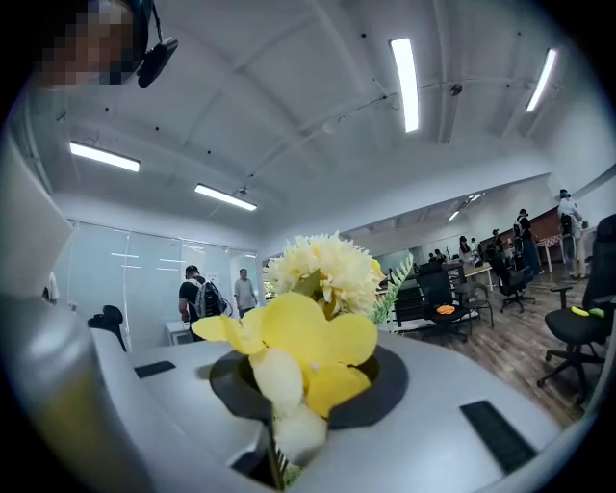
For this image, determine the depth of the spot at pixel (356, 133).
The spot at pixel (356, 133) sits about 102.3 inches away.
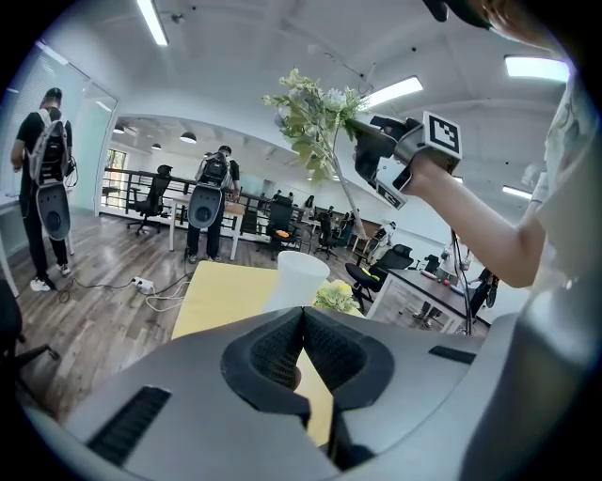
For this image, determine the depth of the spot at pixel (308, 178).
The spot at pixel (308, 178) sits about 203.1 inches away.
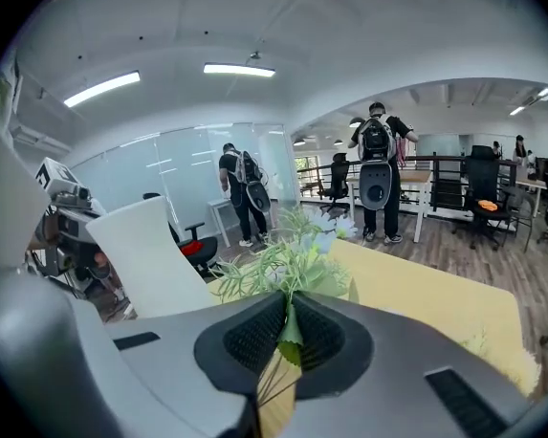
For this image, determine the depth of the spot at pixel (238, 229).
The spot at pixel (238, 229) sits about 135.2 inches away.
